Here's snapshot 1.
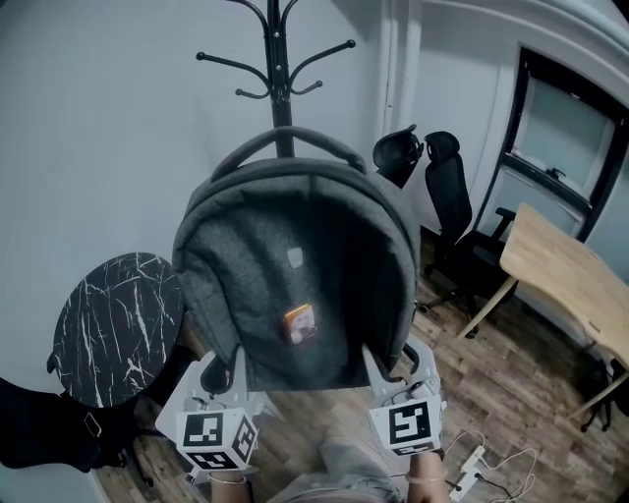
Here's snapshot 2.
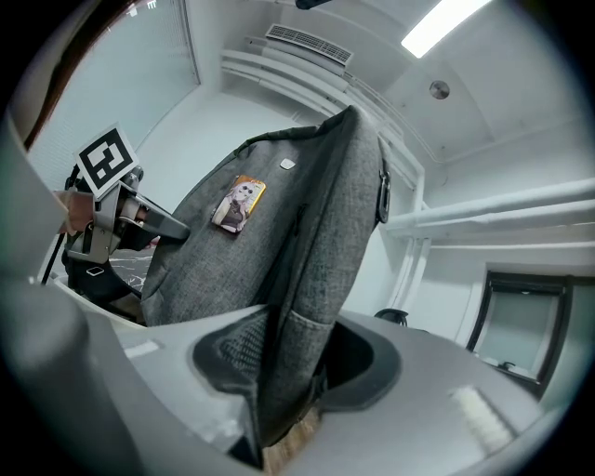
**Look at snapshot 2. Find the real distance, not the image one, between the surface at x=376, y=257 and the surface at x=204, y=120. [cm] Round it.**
264

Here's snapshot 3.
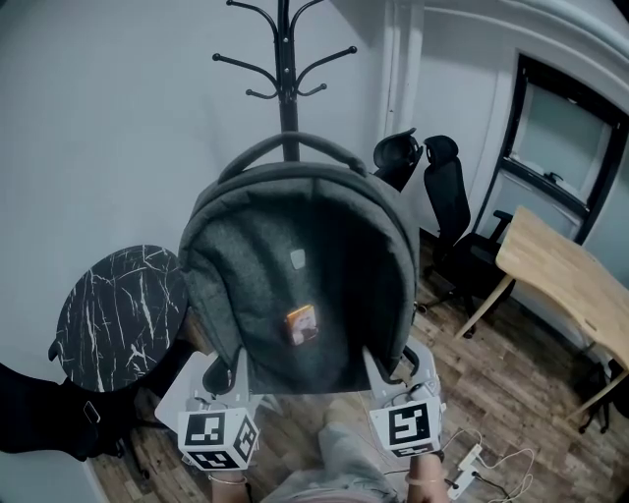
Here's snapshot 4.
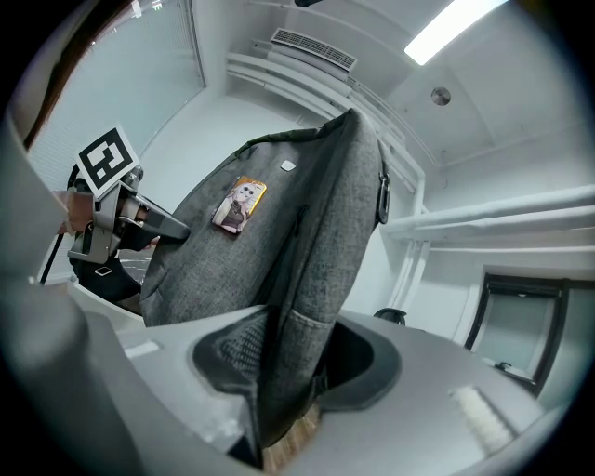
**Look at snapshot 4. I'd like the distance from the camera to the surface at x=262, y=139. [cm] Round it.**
22

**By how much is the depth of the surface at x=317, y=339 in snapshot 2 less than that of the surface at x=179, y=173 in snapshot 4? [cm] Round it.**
106

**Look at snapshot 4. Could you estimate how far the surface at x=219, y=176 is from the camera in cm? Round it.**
19

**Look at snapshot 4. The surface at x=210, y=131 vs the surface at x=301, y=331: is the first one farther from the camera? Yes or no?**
yes

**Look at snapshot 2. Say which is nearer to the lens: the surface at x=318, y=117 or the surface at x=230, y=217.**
surface at x=230, y=217

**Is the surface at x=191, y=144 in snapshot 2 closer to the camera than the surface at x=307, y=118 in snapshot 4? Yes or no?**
yes

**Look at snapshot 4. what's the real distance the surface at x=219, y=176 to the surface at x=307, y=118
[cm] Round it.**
198

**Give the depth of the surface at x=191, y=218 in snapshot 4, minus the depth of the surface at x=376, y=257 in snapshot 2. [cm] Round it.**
-146

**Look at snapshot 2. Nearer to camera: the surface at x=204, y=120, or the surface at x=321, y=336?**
surface at x=321, y=336

